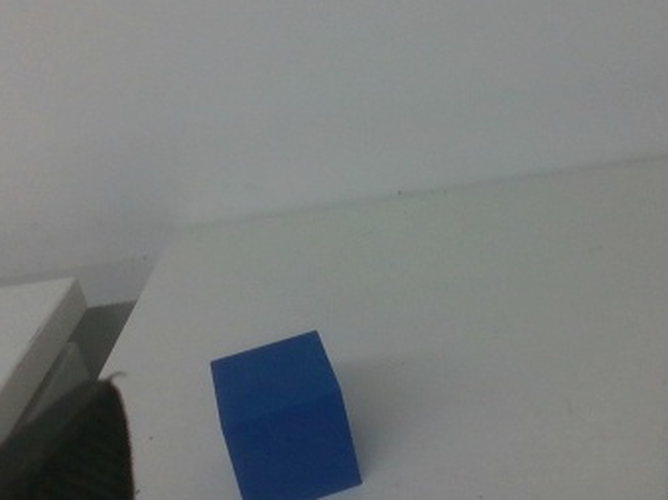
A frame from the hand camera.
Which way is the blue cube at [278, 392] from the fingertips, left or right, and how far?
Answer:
left 0.043 m
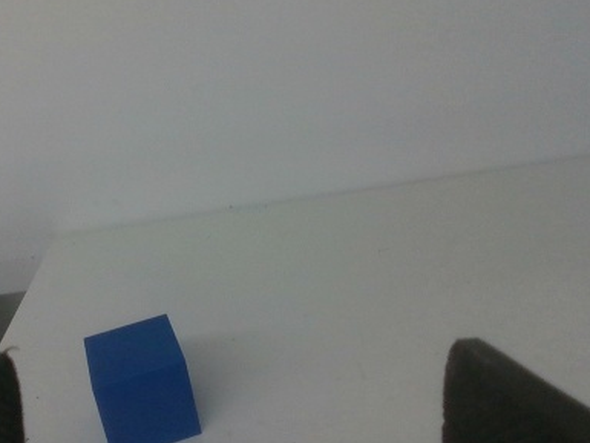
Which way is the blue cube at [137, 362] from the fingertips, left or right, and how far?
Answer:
left 0.043 m
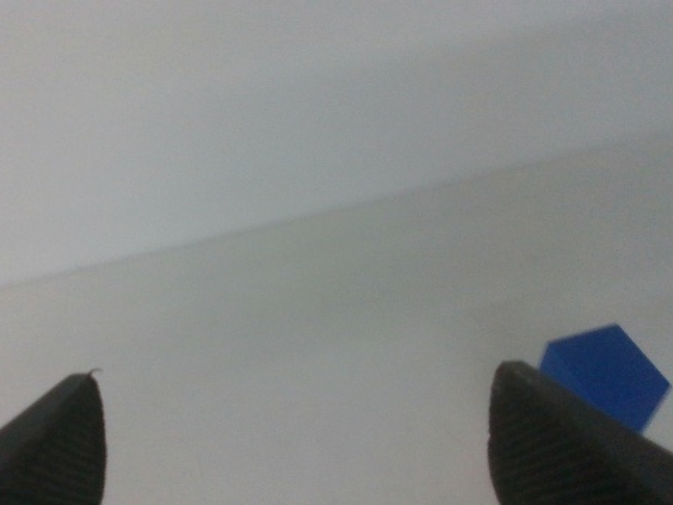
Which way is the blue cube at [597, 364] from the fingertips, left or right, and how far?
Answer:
right 0.189 m
